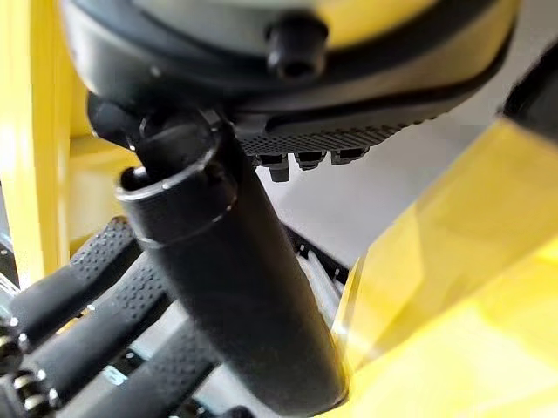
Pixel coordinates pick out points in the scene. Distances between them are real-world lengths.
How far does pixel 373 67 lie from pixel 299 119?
18 mm

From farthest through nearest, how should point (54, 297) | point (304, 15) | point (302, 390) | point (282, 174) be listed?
1. point (282, 174)
2. point (54, 297)
3. point (302, 390)
4. point (304, 15)

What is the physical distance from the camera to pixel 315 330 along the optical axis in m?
0.069

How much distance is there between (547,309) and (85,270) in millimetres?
237

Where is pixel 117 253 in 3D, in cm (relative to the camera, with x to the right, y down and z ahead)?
(-6.7, 1.5, 10.9)

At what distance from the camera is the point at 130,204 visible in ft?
0.161

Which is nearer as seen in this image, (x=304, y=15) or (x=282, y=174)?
(x=304, y=15)

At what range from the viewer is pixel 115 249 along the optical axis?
0.360ft

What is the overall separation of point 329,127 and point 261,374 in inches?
2.57

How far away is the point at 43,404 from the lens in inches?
3.83

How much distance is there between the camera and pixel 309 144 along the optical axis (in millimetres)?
74

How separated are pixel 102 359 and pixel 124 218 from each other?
57 mm

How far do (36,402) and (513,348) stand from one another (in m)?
0.237

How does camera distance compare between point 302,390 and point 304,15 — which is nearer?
point 304,15

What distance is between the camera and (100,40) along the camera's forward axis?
44 mm

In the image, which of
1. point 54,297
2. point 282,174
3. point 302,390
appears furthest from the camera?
point 282,174

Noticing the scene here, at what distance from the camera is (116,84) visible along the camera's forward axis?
0.049 meters

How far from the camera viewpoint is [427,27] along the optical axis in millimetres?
44

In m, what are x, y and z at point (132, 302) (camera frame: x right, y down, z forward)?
(-0.056, 0.032, 0.101)

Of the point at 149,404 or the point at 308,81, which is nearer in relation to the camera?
the point at 308,81

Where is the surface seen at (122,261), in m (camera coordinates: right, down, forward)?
(-0.065, 0.018, 0.110)

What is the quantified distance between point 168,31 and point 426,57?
0.148 feet

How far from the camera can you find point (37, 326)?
95mm
